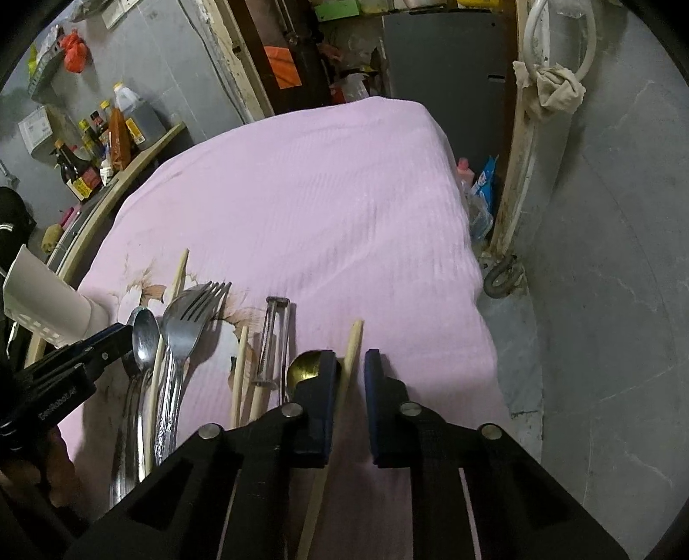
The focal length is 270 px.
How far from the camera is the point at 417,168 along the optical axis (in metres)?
0.196

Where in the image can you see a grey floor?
(606,301)

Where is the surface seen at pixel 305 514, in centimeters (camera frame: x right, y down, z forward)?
(-1.8, 10.4, 8.3)

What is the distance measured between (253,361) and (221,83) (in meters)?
0.722

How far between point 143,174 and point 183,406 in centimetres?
68.3

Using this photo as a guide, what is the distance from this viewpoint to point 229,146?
0.291 meters

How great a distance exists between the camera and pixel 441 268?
143mm

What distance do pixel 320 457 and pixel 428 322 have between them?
85 millimetres

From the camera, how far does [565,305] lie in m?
0.570

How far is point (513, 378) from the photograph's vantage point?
2.283 feet

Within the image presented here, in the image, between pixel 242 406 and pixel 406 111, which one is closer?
pixel 242 406

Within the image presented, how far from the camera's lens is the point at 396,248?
15.7 cm

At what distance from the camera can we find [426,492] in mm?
45

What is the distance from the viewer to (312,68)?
1.049m

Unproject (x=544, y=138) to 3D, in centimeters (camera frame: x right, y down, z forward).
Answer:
(52.5, -38.0, 48.4)

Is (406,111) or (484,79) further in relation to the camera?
(484,79)

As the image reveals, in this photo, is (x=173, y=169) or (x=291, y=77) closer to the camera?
(x=173, y=169)

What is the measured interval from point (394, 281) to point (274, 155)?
0.196 meters
